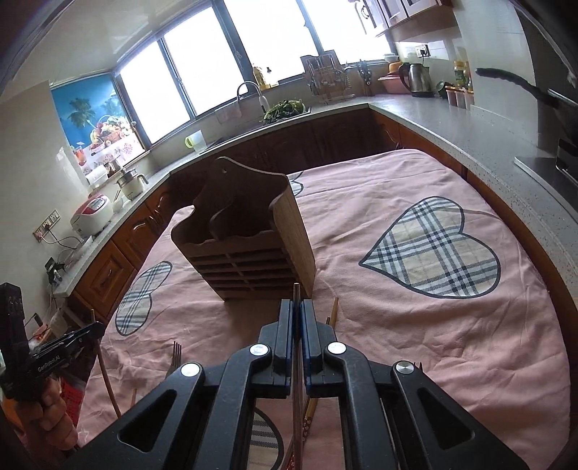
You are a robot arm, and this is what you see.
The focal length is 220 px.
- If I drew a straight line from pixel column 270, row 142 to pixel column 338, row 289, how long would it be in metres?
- Roughly 1.203m in a straight line.
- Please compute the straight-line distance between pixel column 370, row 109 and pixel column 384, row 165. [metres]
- Best guess: 0.817m.
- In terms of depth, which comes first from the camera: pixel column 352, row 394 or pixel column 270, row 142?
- Closer: pixel column 352, row 394
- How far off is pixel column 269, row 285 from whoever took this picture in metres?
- Pixel column 269, row 285 sits about 0.269m away.
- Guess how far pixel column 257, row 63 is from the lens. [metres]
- I'd estimate 1.407m.
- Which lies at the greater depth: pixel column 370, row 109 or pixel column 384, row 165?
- That would be pixel column 370, row 109.
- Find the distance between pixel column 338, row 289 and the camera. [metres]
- The camera is 0.276m from pixel column 338, row 289.
